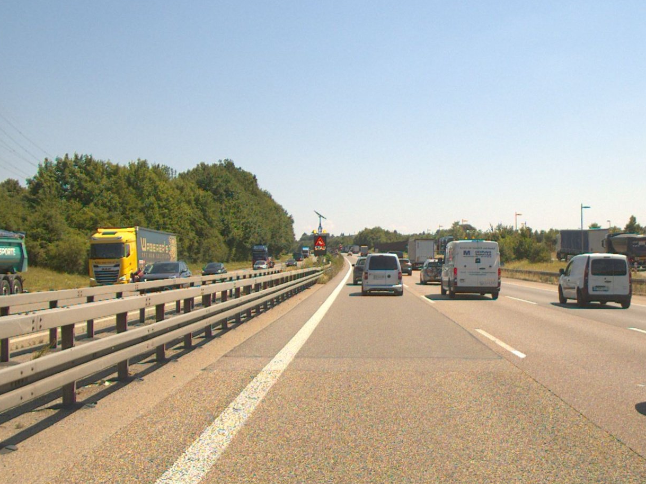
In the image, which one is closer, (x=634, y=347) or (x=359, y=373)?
(x=359, y=373)

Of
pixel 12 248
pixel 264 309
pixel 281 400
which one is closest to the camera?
pixel 281 400

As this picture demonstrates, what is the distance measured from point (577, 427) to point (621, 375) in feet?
13.2

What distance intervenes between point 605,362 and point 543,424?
536 cm

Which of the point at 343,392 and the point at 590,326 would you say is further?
the point at 590,326

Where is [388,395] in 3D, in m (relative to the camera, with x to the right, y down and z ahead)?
(0.75, 1.67, 9.75)

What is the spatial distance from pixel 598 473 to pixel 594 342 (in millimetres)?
10288

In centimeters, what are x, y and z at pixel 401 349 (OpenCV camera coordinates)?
(137, 178, 1470)

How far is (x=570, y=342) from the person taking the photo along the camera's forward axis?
16092 millimetres

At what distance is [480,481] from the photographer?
5907mm

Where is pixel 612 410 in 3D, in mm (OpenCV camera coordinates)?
(2999, 1668, 8648)

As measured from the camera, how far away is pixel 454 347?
1513cm

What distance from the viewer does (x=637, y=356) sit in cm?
1356

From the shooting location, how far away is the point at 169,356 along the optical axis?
45.0ft

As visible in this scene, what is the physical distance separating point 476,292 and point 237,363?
22533mm

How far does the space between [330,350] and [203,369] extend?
302 centimetres

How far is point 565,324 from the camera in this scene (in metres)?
20.5

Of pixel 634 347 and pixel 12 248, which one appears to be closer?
pixel 634 347

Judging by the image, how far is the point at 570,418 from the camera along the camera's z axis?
8.29 m

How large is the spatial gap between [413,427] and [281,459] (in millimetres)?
1646

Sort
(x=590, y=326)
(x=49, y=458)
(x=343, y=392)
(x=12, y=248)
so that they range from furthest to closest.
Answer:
(x=12, y=248) > (x=590, y=326) > (x=343, y=392) > (x=49, y=458)

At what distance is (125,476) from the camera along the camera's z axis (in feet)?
20.5

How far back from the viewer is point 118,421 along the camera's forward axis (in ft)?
27.4
